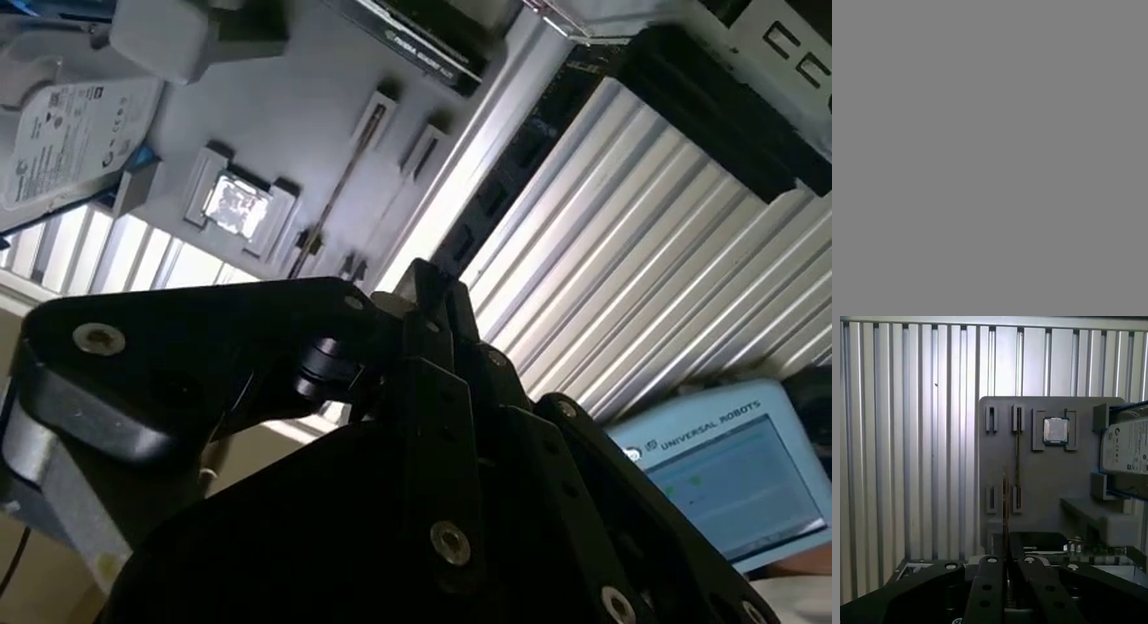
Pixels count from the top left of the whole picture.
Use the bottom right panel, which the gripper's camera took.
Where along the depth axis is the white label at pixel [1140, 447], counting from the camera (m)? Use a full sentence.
The range from the camera to the white label at pixel [1140, 447] is 0.274 metres.
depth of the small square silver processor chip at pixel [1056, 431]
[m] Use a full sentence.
The depth at the small square silver processor chip at pixel [1056, 431] is 0.344 metres.
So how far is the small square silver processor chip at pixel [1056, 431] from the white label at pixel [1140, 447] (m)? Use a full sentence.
The small square silver processor chip at pixel [1056, 431] and the white label at pixel [1140, 447] are 0.105 metres apart.
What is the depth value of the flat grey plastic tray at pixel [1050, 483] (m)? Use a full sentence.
The depth of the flat grey plastic tray at pixel [1050, 483] is 0.361 metres.
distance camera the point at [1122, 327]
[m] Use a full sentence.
The distance from the camera to the point at [1122, 327] is 0.358 metres.
